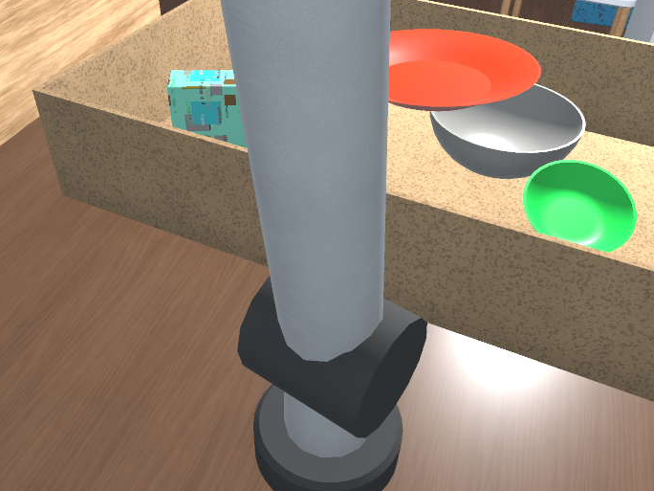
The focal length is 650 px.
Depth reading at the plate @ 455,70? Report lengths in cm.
Judging by eye, the plate @ 455,70 is 73.8 centimeters from the camera.
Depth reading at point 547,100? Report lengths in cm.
Judging by eye, point 547,100 is 76.1 centimeters from the camera.
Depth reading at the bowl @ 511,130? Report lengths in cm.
Judging by eye, the bowl @ 511,130 is 78.3 centimeters from the camera.
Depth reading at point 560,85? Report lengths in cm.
Judging by eye, point 560,85 is 79.2 centimeters from the camera.
